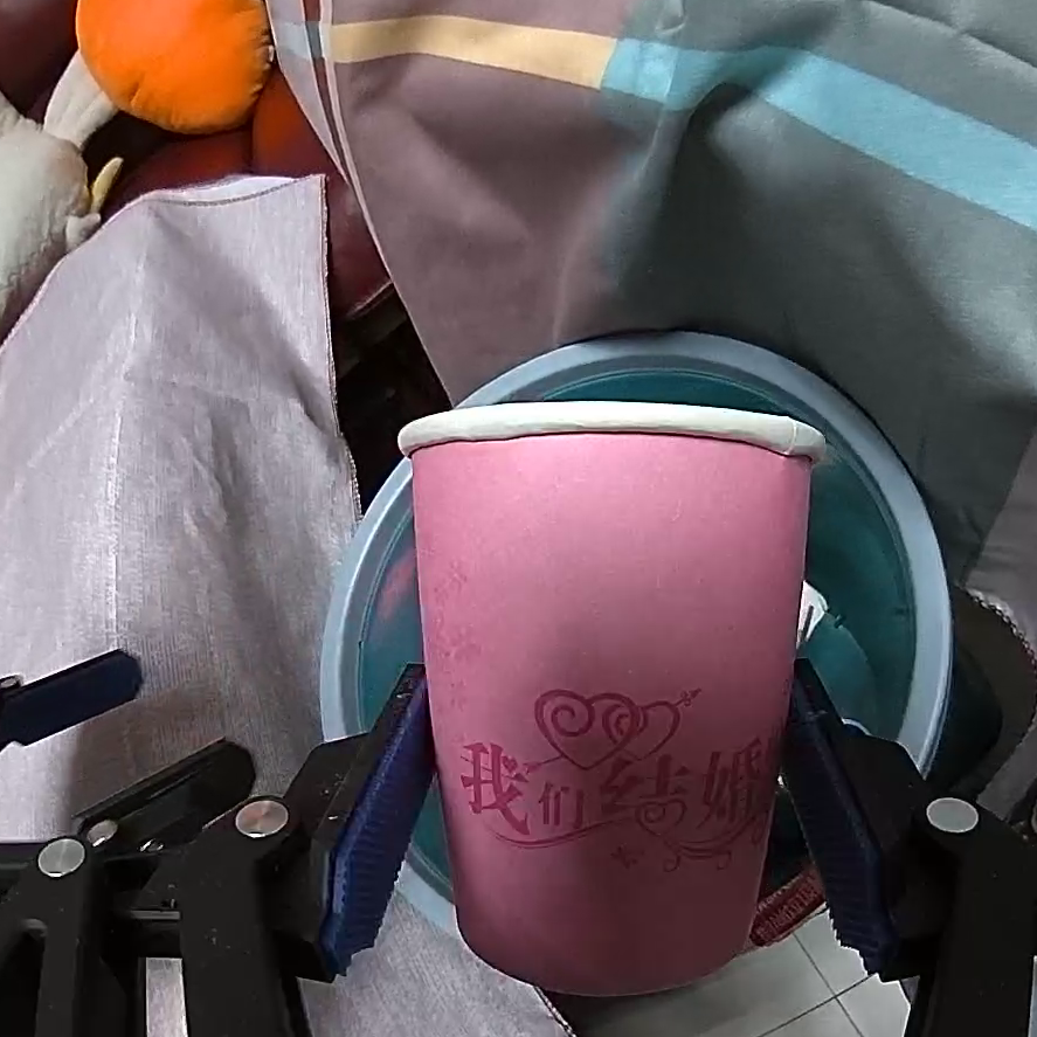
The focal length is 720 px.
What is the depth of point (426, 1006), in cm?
22.7
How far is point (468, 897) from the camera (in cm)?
9.9
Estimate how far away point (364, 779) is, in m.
0.084
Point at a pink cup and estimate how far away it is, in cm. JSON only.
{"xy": [608, 559], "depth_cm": 8.6}
